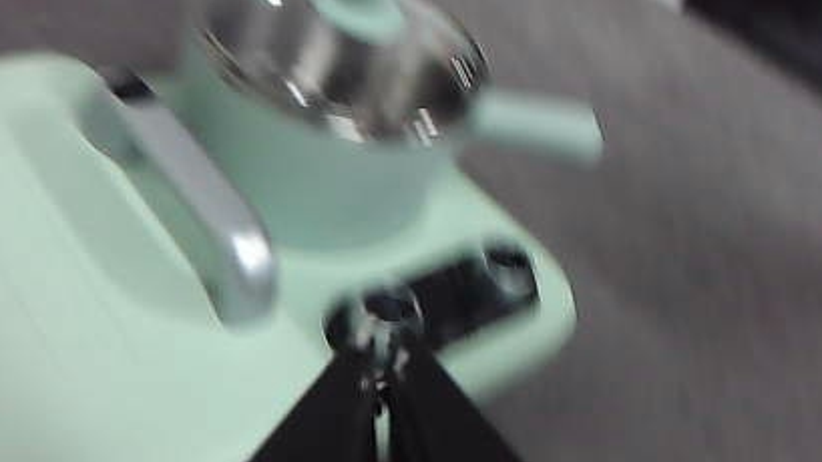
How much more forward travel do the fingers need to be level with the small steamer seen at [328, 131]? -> 0.276 m
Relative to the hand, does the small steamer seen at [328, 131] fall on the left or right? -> left
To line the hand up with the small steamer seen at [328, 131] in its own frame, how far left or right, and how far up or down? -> left 0.025 m / down 0.067 m
